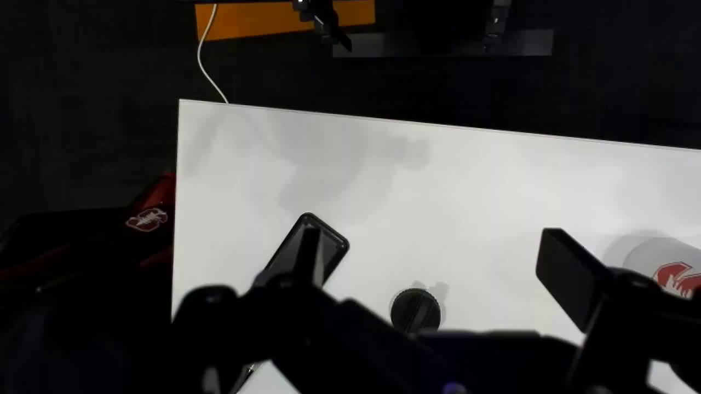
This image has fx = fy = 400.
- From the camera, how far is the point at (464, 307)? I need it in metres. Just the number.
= 0.57
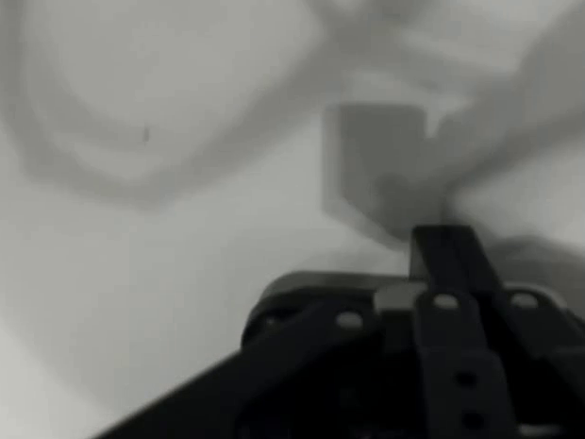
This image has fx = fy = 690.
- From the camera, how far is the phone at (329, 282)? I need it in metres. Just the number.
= 0.19
